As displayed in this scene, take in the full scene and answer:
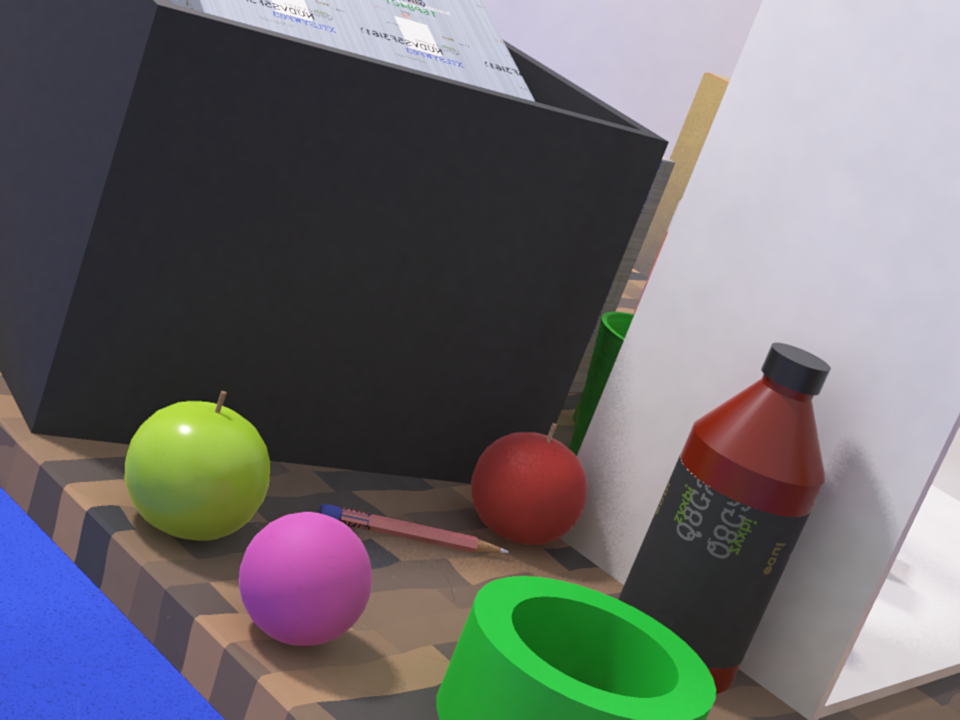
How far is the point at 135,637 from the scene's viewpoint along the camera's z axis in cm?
228.4

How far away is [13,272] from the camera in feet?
2.88

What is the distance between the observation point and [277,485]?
865mm

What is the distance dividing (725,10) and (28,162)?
249.4 centimetres

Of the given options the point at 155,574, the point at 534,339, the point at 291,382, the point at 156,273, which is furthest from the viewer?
the point at 534,339

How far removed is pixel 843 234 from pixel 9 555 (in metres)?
1.80

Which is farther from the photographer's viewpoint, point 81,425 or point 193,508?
point 81,425

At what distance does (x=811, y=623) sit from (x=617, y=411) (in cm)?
15.7

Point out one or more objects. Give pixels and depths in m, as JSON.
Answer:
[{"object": "ball", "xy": [305, 579], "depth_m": 0.689}]

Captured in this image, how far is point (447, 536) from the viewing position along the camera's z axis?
0.86 meters

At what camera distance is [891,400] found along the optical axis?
2.624ft

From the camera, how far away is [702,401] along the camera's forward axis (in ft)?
2.85

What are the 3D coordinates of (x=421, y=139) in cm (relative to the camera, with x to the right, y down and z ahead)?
(-3.0, -11.2, 84.6)

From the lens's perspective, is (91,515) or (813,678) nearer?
(91,515)

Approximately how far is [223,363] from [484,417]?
0.540 ft

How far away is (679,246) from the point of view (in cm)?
87.9

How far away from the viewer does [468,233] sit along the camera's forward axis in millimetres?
884

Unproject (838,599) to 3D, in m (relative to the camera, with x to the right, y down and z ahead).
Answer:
(0.175, 0.117, 0.818)
